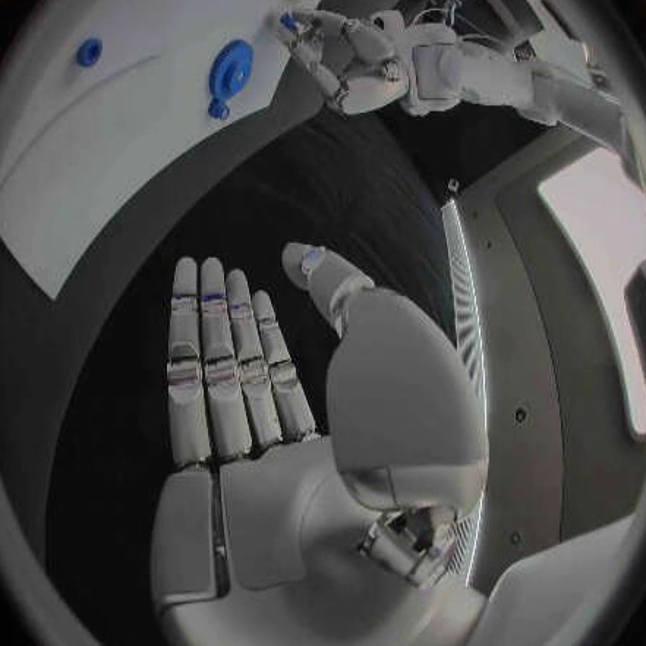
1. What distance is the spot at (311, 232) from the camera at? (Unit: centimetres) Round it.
about 86 centimetres
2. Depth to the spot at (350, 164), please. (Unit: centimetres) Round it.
about 121 centimetres
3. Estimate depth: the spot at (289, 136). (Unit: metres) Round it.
about 0.92 metres
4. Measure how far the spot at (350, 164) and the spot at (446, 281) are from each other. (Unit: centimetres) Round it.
about 143 centimetres
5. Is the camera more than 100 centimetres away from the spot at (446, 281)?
yes
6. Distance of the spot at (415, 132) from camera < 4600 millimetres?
yes
